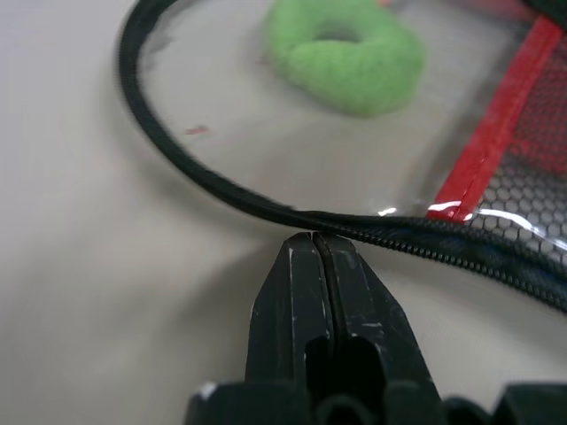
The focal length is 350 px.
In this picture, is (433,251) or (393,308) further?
(433,251)

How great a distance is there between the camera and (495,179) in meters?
0.101

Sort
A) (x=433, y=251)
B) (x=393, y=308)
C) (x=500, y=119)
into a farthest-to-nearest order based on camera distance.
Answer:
(x=500, y=119), (x=433, y=251), (x=393, y=308)

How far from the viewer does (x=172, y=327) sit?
92 millimetres

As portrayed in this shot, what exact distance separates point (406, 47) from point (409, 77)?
0.045 feet

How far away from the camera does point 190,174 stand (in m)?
0.101

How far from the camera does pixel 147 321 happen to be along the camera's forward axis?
0.093 metres

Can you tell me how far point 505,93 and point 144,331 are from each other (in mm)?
137

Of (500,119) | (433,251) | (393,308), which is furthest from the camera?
(500,119)

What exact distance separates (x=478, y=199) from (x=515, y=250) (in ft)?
0.055

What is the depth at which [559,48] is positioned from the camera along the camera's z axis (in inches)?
5.35

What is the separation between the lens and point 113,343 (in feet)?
0.297

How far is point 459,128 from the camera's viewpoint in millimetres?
124

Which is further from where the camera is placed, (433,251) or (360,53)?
(360,53)

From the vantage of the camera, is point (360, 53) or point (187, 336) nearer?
point (187, 336)

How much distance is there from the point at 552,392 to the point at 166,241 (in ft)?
0.304

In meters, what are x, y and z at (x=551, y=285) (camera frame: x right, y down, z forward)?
(0.065, 0.016, 0.083)

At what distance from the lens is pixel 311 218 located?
0.092 metres

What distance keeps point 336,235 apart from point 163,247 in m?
0.050

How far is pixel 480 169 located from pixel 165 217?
0.095m

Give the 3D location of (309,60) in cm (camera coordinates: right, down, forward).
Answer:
(1.0, -5.7, 12.6)

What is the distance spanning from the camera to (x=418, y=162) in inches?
4.62

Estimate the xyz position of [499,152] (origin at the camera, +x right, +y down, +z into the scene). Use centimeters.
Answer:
(6.6, -2.0, 10.5)
